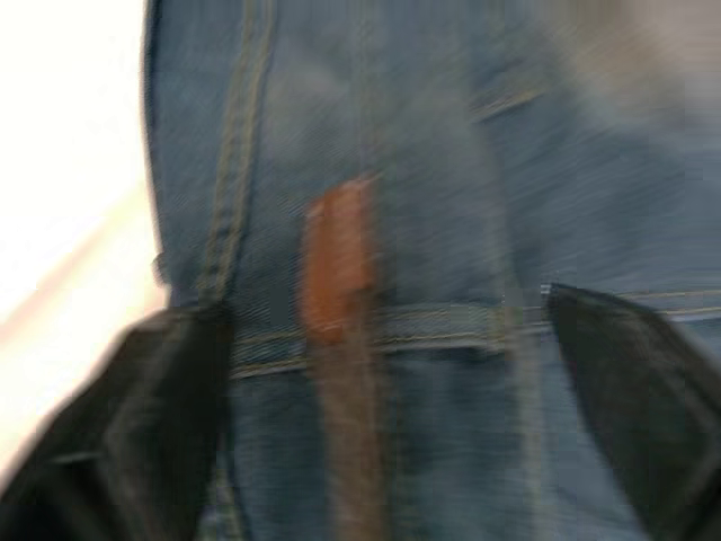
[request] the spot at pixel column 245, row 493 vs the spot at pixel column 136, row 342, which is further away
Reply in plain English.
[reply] It's the spot at pixel column 245, row 493.
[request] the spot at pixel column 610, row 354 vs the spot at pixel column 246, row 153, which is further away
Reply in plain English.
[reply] It's the spot at pixel column 246, row 153.
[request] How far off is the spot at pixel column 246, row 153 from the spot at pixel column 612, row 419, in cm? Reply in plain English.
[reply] It comes to 12.6 cm.
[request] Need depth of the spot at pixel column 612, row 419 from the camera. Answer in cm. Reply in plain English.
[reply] Maybe 7.5 cm.
